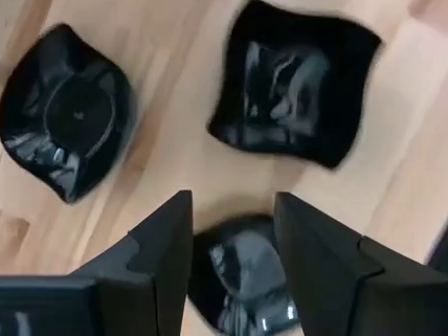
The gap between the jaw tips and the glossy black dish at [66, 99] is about 15.7 cm.
